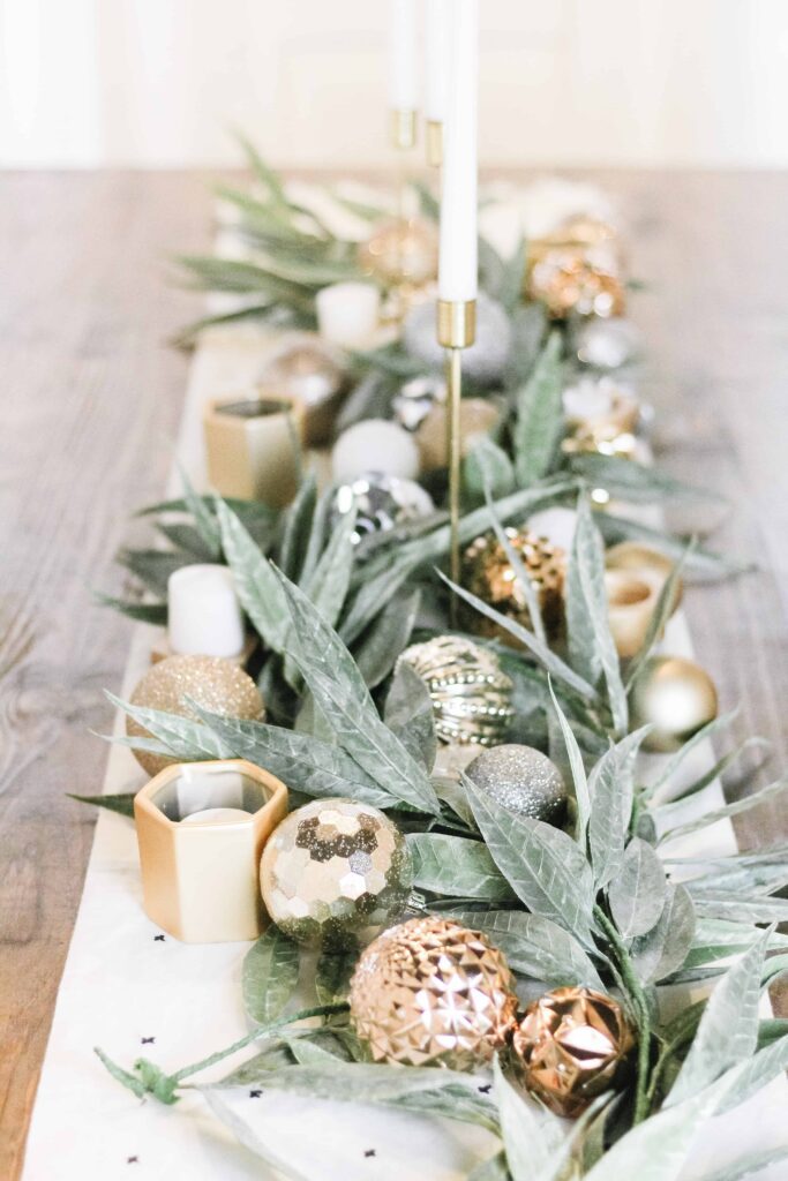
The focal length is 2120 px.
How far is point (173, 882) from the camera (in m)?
1.051
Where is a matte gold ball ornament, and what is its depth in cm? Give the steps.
Location: (433, 995)
Endpoints: (351, 985), (515, 1006)
Span in pixels = sqrt((515 - 351)^2 + (1006 - 985)^2) = 165 px
True span ≈ 7.5 cm
Depth = focal length * true span / span in pixels = 2120 * 7.5 / 165 = 96.4 cm
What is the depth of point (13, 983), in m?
1.046
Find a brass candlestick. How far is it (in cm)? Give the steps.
Location: (455, 344)
Endpoints: (452, 625), (455, 301)
Span in pixels = sqrt((455 - 452)^2 + (625 - 301)^2) = 324 px
True span ≈ 18.7 cm
Depth = focal length * true span / span in pixels = 2120 * 18.7 / 324 = 122.4 cm
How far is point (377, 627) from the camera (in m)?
1.234
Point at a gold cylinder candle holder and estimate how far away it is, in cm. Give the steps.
Location: (205, 847)
Endpoints: (194, 941), (217, 761)
Span in pixels = sqrt((217 - 194)^2 + (941 - 761)^2) = 181 px
True span ≈ 9.0 cm
Depth = focal length * true span / span in pixels = 2120 * 9.0 / 181 = 105.4 cm
